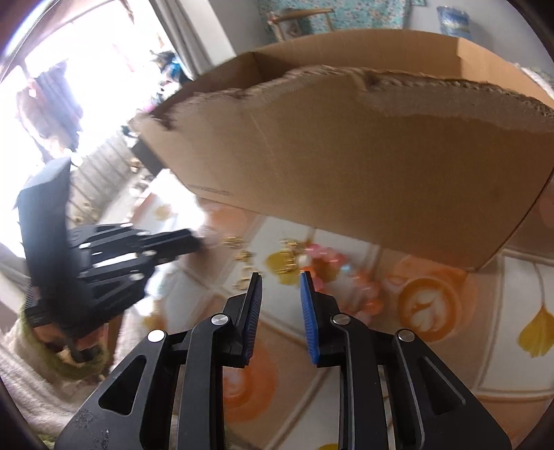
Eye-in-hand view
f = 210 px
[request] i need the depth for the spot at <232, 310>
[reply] 9 centimetres
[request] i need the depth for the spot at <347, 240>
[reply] 18 centimetres
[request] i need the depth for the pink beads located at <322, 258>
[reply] 18 centimetres
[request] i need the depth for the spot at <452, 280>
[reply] 12 centimetres
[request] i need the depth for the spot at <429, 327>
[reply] 11 centimetres
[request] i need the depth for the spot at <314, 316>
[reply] 8 centimetres
